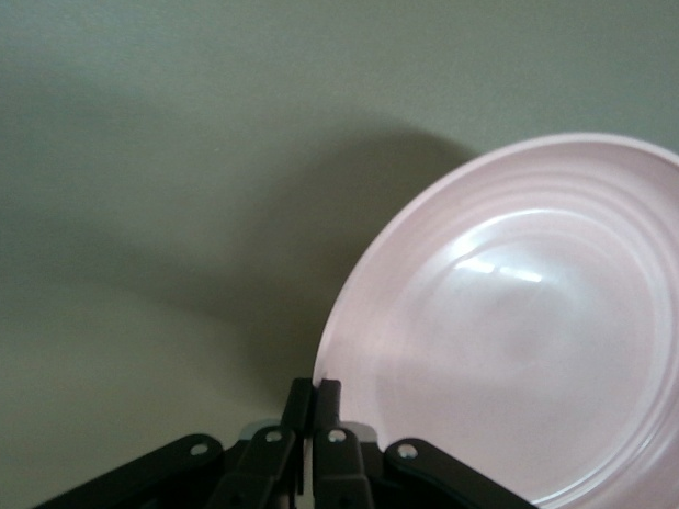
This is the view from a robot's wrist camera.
Input: Depth to the pink plate at (x=513, y=330), please. (Unit: cm) Number only.
Output: 18.2
Input: Estimate the distance between the camera and point (x=570, y=81). (Unit: cm) Number only.
Output: 24.4
Input: What is the distance between the camera and point (x=455, y=55) in cm? Number only.
Output: 23.6
Input: Between point (x=179, y=410) and point (x=482, y=437), which is nearer the lens?
Output: point (x=482, y=437)
Input: I want the one farther from the camera, point (x=592, y=143) or point (x=211, y=359).
Output: point (x=211, y=359)
Input: What depth would a depth sensor at the camera report for point (x=128, y=257) in cm? Number only.
Output: 25.1
Input: How far does the pink plate at (x=513, y=330) sit from point (x=482, y=437) in cm? Number only.
Output: 5.2
Input: How far is point (x=179, y=410) to point (x=455, y=55) in cm? Number only.
Output: 27.6
